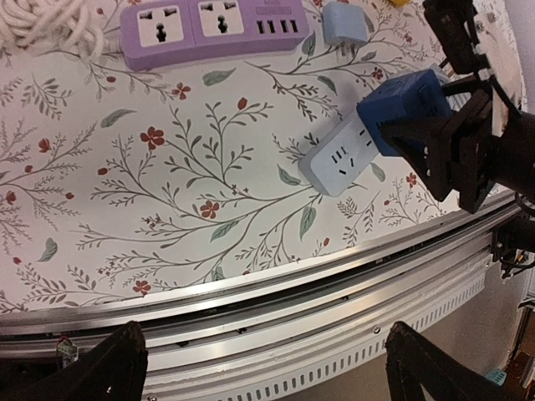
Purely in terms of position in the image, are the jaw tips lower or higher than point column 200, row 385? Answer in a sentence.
In the image, the jaw tips appear higher than point column 200, row 385.

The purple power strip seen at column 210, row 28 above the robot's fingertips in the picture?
Yes.

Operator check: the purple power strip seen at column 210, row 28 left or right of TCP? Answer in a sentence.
To center on the purple power strip seen at column 210, row 28, the arm must translate left.

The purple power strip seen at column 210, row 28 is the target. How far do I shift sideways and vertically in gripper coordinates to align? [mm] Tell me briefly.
Move the gripper 44 millimetres left and 124 millimetres up.

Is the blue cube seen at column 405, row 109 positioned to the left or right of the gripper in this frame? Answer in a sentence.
The blue cube seen at column 405, row 109 is positioned to the gripper's right.

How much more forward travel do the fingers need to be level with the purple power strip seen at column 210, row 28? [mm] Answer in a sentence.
Along where the gripper points, the separation between its tips and the purple power strip seen at column 210, row 28 is 171 millimetres.

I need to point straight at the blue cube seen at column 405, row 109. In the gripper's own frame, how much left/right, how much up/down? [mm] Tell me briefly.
The gripper should go 109 millimetres right and 65 millimetres up.

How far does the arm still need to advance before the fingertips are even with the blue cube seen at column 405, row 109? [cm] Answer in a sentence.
The gripper's remaining advance to be level with the blue cube seen at column 405, row 109 is 14.5 centimetres.

